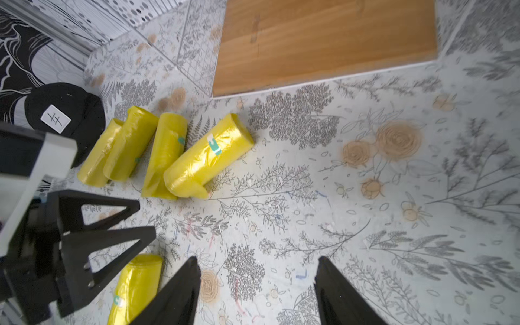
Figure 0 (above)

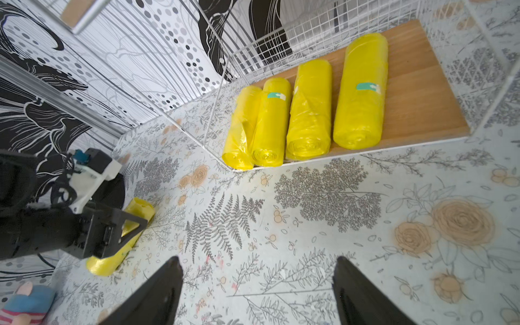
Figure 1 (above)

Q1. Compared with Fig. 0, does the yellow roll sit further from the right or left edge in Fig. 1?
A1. left

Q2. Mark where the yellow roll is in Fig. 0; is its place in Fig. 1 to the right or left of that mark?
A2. right

